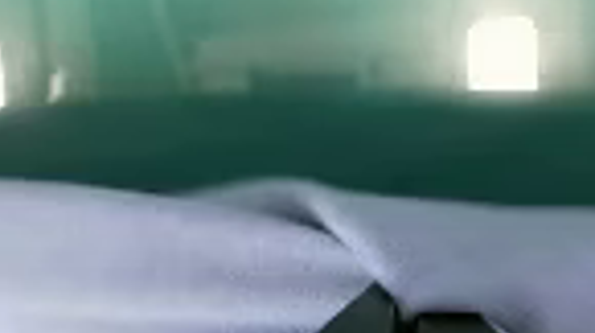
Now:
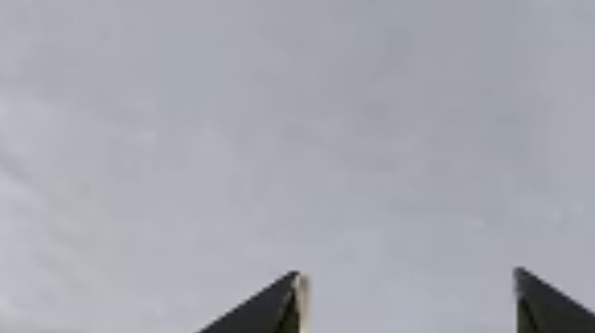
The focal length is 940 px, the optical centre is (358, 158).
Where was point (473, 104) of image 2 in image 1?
out of view
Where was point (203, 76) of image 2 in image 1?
out of view
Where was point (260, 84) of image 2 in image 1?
out of view
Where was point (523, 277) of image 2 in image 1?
on the gripper
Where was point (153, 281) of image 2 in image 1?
out of view
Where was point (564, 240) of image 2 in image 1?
out of view
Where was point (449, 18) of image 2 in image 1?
out of view
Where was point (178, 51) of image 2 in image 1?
out of view
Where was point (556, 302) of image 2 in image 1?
on the gripper
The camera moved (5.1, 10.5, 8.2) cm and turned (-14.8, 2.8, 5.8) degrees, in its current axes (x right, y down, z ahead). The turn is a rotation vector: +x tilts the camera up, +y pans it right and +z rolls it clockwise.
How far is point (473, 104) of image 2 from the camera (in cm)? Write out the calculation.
Match in image 1: out of view, so can't triangulate
Depth by eye ~ 27.7 cm
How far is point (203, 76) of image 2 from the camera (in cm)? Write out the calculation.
Match in image 1: out of view, so can't triangulate
Depth by eye ~ 31.2 cm
